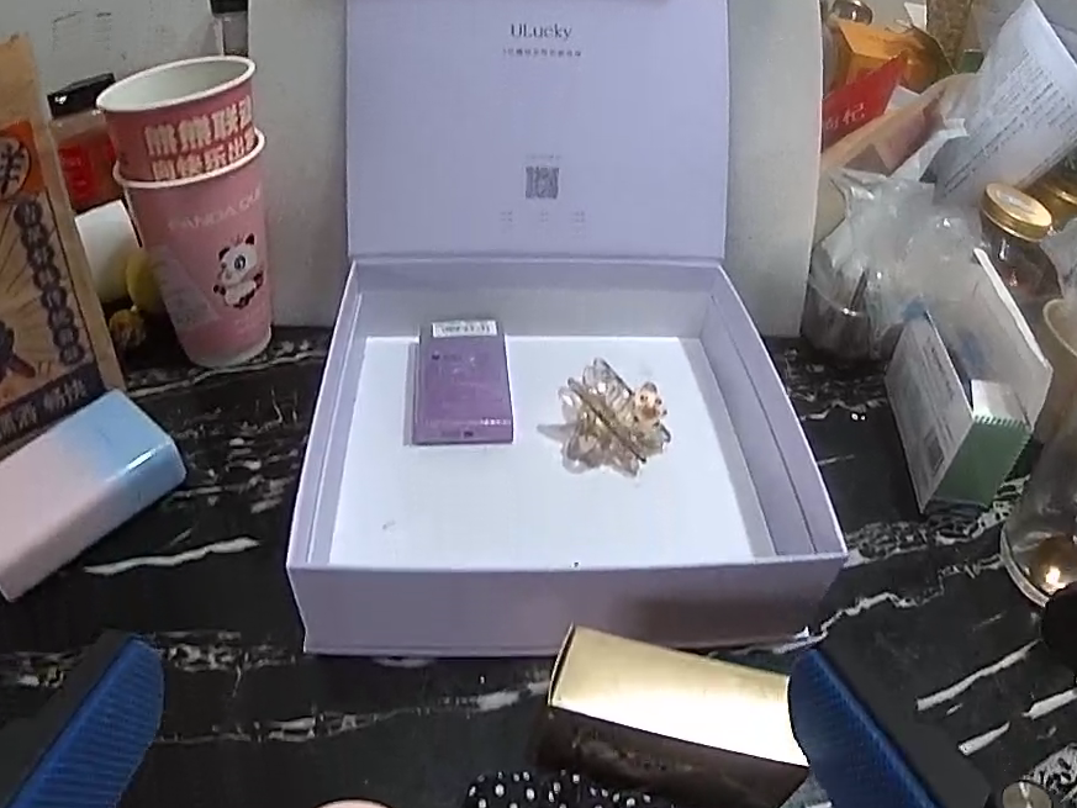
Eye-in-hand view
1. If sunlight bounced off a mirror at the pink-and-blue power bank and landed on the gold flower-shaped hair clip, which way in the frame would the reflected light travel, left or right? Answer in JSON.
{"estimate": "right"}
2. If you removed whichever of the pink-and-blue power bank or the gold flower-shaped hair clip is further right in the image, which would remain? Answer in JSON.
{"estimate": "the pink-and-blue power bank"}
